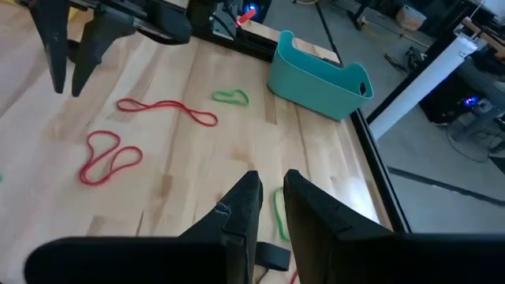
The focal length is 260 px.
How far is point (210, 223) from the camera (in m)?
0.063
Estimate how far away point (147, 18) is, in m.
0.238
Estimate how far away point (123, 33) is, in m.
0.224
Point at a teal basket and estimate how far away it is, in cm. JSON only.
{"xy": [330, 89], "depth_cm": 46.2}
